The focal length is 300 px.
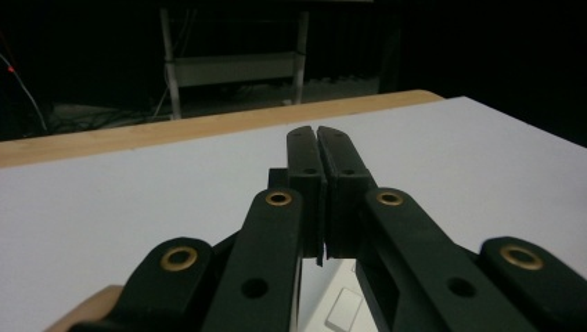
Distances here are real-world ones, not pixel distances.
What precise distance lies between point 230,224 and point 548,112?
1.030 m

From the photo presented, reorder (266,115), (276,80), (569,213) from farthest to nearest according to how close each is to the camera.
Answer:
1. (276,80)
2. (266,115)
3. (569,213)

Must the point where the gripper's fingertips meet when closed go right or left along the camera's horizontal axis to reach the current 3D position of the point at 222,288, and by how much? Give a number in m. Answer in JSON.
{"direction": "left", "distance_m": 0.022}

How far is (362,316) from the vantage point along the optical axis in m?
0.183

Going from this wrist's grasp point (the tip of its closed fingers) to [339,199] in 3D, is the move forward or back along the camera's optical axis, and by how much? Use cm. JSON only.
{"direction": "back", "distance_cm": 2.6}

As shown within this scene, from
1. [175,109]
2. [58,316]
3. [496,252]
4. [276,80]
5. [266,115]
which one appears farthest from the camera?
[276,80]

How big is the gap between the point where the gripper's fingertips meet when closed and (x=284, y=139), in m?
0.300

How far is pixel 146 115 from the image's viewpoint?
1.856 meters

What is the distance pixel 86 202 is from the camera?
27.9 centimetres

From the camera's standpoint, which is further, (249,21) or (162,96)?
(249,21)

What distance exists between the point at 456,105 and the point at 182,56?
1746mm

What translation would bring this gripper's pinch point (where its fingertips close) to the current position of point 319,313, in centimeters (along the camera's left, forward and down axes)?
(-0.6, 7.1, 8.8)

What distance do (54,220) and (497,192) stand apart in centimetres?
44.9

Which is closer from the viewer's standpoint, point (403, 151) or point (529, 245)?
point (529, 245)

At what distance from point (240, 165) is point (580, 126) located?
965mm

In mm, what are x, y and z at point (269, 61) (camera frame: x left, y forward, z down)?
(149, 1841, -642)

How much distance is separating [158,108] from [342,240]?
196.5cm

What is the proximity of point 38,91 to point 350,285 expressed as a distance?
215.1cm

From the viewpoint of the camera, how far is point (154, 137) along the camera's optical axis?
412 millimetres

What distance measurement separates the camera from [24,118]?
1371mm

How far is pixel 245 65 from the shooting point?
71.07 inches

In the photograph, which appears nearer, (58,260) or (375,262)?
(375,262)

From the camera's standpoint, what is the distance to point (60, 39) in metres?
1.585

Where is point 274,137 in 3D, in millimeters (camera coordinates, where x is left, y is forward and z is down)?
(26, 411, -39)

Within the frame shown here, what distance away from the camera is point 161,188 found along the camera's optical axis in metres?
0.303

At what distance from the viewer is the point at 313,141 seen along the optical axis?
4.36 inches

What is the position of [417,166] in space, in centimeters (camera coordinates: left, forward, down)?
(-15.5, 37.7, 0.1)
